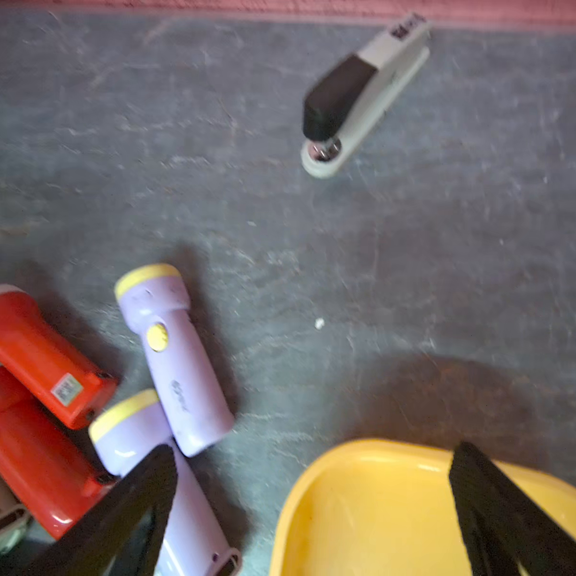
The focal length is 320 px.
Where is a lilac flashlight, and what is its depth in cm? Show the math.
Location: (152, 296)
Endpoints: (140, 267), (213, 443)
Size in the image = sqrt((213 - 140)**2 + (443 - 267)**2) = 191 px
Actual size ~ 12.1 cm
Depth = focal length * actual size / size in the image = 320 * 12.1 / 191 = 20.3 cm
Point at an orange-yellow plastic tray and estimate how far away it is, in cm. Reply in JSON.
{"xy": [367, 519], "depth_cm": 20.2}
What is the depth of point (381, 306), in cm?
24.4
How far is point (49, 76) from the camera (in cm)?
34.9
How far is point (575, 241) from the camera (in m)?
0.24
